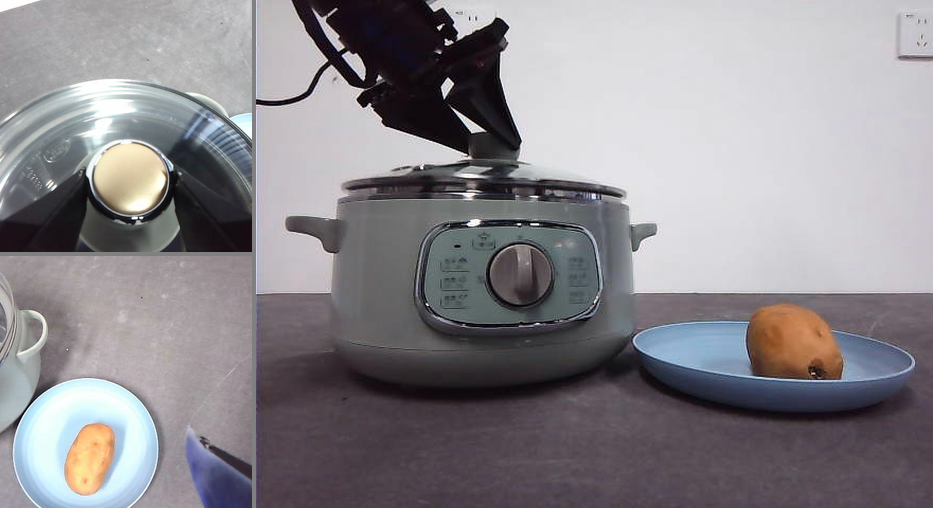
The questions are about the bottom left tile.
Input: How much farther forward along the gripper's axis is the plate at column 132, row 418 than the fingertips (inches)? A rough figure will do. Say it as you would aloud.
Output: Eleven inches.
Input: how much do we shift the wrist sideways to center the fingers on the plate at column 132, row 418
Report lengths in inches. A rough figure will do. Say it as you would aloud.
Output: Three inches to the right.
